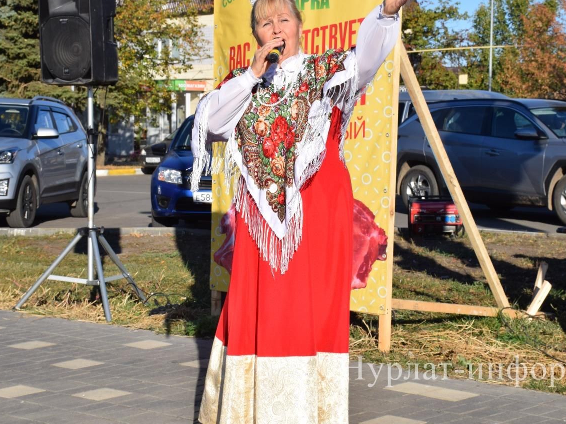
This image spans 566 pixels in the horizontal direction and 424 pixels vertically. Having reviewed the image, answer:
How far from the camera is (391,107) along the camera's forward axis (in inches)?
247

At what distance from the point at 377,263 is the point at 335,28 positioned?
1.59 metres

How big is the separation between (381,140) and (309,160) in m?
2.31

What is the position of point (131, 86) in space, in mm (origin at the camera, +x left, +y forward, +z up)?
(4842, 30724, 4034)

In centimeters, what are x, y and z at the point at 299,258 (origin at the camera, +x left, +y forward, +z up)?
(-7, 413, -20)

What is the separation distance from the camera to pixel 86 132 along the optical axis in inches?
325

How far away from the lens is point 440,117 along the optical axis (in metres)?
16.3

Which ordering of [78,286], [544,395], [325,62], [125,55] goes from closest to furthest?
1. [325,62]
2. [544,395]
3. [78,286]
4. [125,55]

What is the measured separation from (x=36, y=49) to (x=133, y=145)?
1590cm

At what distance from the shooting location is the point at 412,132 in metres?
16.5

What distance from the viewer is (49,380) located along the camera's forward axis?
19.3 ft

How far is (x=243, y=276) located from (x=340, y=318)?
0.46 meters

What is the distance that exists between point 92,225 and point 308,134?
4.35 meters

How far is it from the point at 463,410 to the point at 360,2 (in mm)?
2674

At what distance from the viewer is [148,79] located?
31.7m

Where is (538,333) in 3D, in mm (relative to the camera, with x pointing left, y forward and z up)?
(-1810, 6839, -861)

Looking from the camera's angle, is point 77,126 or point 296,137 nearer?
point 296,137

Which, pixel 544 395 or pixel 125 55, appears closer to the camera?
pixel 544 395

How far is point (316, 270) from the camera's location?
419cm

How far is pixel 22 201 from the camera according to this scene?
46.6 feet

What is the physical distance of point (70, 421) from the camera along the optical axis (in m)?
5.00

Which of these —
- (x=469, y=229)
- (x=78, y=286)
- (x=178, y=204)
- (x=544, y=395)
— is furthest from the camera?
(x=178, y=204)

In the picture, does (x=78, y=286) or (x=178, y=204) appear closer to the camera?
(x=78, y=286)
